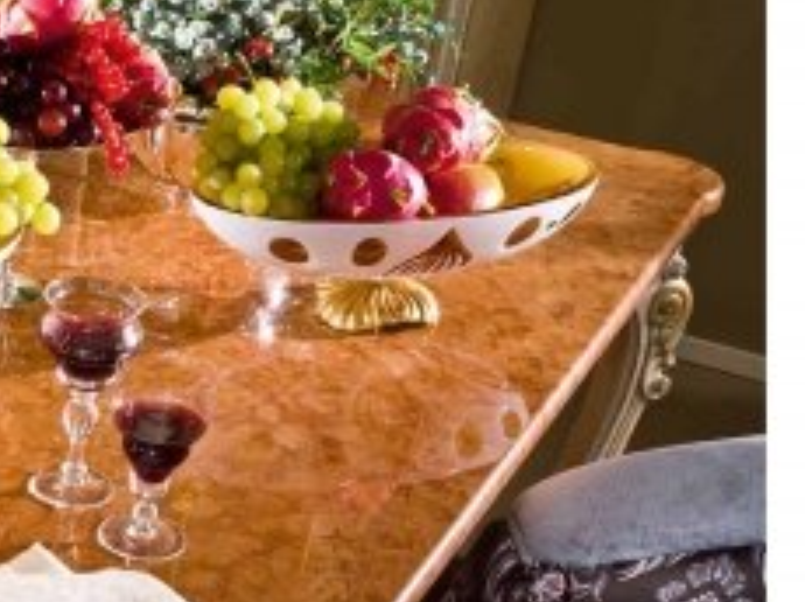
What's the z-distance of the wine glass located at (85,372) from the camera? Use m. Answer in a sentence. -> It's roughly 2.4 metres from the lens.
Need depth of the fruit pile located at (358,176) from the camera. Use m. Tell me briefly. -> Depth: 2.6 metres.
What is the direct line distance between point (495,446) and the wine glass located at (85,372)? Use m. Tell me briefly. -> Close to 0.4 metres.
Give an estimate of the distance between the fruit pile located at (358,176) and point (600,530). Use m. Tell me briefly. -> Looks like 0.4 metres.
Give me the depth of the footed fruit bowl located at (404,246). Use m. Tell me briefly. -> Depth: 2.6 metres.
